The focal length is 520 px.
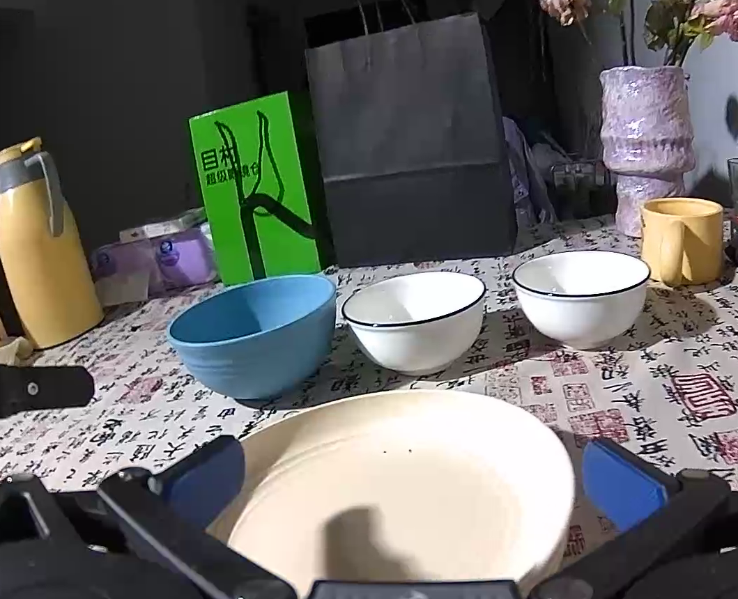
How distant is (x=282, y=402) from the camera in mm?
418

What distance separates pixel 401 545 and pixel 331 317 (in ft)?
0.708

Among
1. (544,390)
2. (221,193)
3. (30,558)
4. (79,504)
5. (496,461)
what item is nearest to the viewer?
(30,558)

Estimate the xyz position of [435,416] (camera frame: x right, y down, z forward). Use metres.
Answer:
(0.039, 0.070, 0.304)

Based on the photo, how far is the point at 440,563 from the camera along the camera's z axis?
215 mm

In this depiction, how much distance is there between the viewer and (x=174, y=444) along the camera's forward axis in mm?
383

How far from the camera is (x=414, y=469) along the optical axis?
0.281 meters

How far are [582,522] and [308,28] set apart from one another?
4.880 metres

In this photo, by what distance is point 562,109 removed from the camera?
2851 millimetres

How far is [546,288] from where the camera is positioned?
0.447m

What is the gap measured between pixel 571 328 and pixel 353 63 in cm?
49.3

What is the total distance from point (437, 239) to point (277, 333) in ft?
1.261

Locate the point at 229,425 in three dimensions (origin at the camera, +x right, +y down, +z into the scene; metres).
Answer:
(-0.113, 0.100, 0.398)

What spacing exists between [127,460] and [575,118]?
274.5cm

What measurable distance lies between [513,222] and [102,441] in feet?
1.844

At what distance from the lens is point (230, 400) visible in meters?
0.438

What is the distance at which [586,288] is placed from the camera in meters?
0.448

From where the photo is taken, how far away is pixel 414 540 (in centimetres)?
23.4

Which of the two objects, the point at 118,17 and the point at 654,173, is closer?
the point at 654,173

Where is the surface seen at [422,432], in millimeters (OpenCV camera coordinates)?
(32, 80, 304)

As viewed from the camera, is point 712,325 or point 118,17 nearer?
point 712,325

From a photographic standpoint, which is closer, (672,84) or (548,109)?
(672,84)

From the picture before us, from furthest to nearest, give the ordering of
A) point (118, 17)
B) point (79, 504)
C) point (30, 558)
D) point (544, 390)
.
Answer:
point (118, 17), point (544, 390), point (79, 504), point (30, 558)
